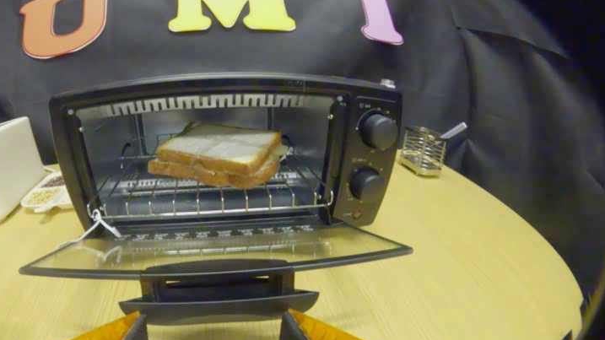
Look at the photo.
Which of point 394,335 and point 200,312 is the camera farther from?
=> point 394,335
Which of point 275,205 and point 124,326 is the camera farther from?
=> point 275,205
Which of point 273,302 and point 237,83 is the camera farther from?
=> point 237,83
Estimate the camera's range to point 69,285. Answer in m.
=> ~0.170 m
